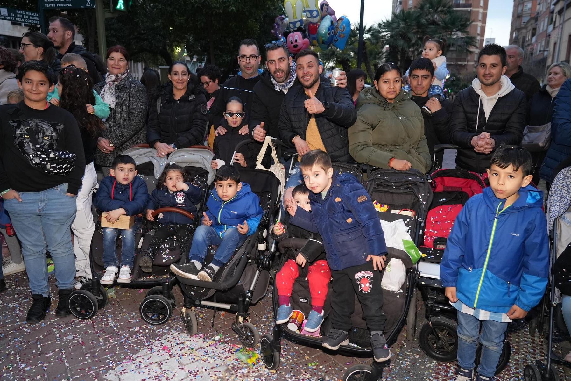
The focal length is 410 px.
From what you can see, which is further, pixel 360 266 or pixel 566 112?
pixel 566 112

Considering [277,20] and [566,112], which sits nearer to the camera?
[566,112]

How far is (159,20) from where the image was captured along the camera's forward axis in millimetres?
17567

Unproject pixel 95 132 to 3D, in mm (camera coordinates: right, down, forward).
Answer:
(-1925, -581, 4076)

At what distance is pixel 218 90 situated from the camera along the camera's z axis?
17.2ft

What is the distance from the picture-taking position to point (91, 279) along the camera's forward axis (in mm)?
3940

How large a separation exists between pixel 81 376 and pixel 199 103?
3144 millimetres

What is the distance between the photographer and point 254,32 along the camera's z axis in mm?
19479

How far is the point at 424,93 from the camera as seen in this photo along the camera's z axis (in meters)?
4.56

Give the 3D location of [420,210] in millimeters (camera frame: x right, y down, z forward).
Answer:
(1128, 165, 3386)

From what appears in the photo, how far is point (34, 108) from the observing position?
11.5ft

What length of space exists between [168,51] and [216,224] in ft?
97.0

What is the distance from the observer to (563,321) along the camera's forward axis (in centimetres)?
309

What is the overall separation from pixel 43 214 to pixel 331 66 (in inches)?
1390

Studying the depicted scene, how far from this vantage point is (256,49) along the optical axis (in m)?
5.11

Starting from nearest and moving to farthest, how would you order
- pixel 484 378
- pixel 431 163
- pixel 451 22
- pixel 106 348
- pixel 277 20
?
pixel 484 378 < pixel 106 348 < pixel 431 163 < pixel 277 20 < pixel 451 22

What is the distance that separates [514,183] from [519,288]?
70 cm

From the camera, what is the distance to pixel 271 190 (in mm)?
4007

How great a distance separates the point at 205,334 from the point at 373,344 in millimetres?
1627

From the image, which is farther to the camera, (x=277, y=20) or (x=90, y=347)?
(x=277, y=20)

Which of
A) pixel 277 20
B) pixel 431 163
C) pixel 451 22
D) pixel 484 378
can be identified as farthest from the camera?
pixel 451 22

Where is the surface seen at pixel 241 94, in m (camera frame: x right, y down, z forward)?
(-0.55, -1.19, 5.04)

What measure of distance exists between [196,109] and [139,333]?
2611 millimetres
